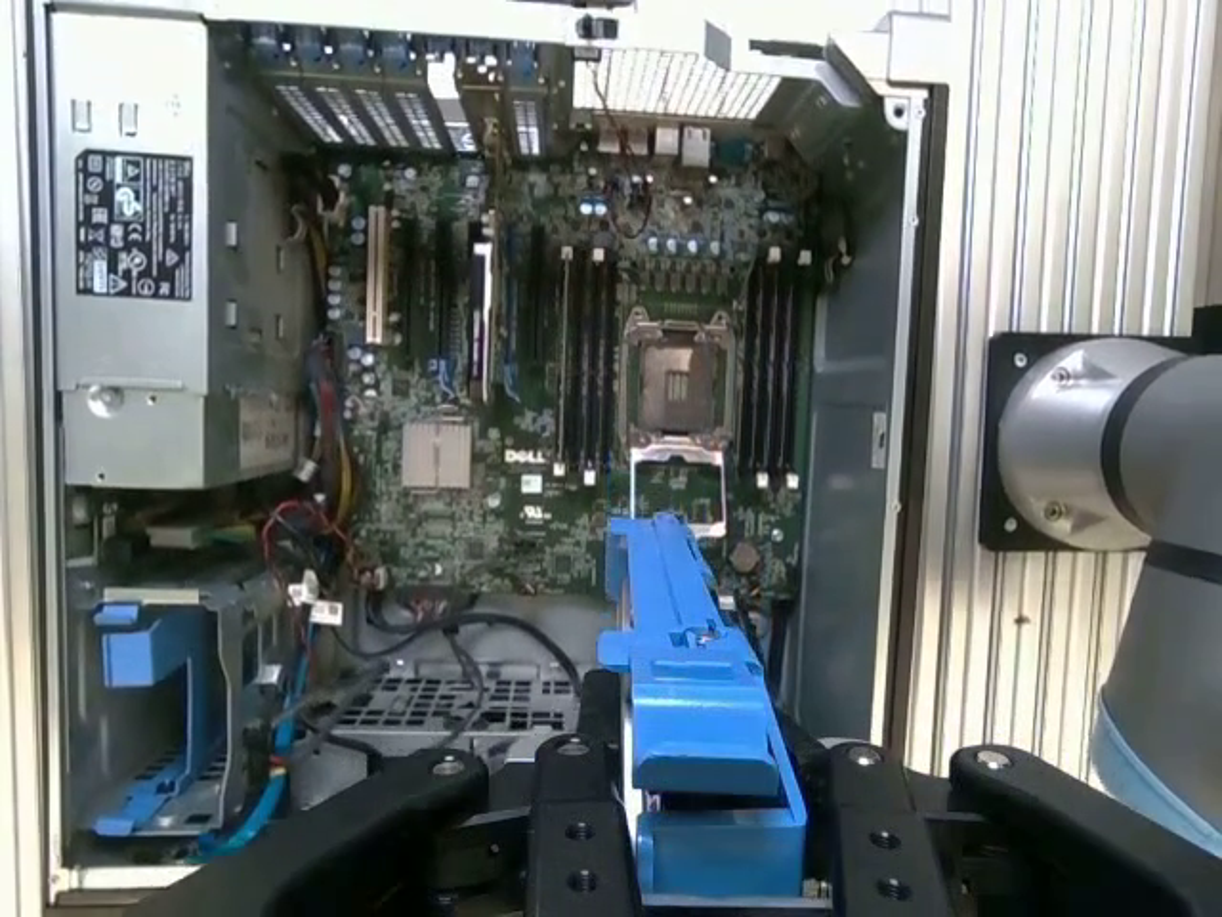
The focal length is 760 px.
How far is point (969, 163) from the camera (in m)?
0.547
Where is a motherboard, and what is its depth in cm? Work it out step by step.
Pixel: (575, 339)
Edges: (568, 593), (575, 158)
Span in the image = sqrt((575 - 568)**2 + (593 - 158)**2) = 435 px
Actual span ~ 29.2 cm
Distance from the camera = focal length * actual span / span in the image = 760 * 29.2 / 435 = 51.0 cm
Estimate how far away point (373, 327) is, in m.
0.481
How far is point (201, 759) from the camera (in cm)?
41.9
